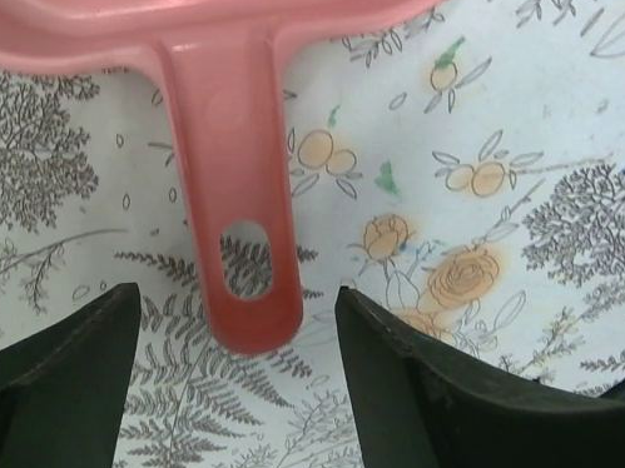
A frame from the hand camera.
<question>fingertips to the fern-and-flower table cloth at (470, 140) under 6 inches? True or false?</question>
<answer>true</answer>
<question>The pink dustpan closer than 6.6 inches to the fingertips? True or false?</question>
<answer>true</answer>
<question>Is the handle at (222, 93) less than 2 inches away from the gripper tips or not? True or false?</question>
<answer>false</answer>
